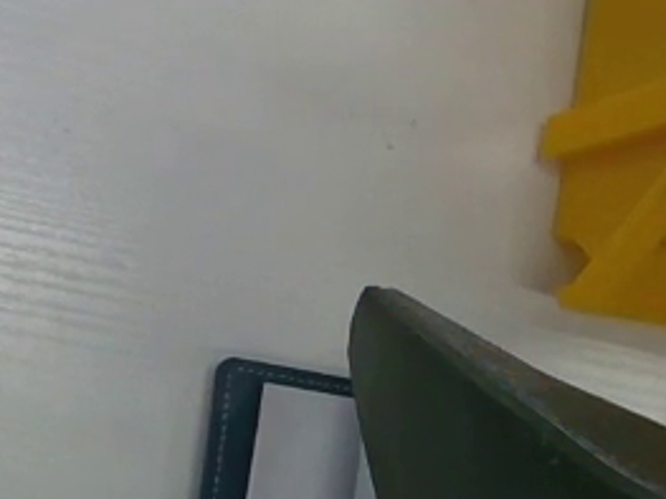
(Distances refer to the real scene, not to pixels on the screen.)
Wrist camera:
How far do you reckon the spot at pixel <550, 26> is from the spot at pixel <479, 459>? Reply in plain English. The distance of the spot at pixel <550, 26> from the spot at pixel <479, 459> is about 29.8 cm.
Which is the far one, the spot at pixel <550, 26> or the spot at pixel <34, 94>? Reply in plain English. Comparing the spot at pixel <34, 94> and the spot at pixel <550, 26>, the more distant object is the spot at pixel <550, 26>.
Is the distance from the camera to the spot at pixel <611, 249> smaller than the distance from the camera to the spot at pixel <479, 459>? Nope
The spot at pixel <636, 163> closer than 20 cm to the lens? Nope
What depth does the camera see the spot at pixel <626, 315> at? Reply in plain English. The depth of the spot at pixel <626, 315> is 34.8 cm.
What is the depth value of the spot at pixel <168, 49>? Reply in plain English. The spot at pixel <168, 49> is at a depth of 33.1 cm.
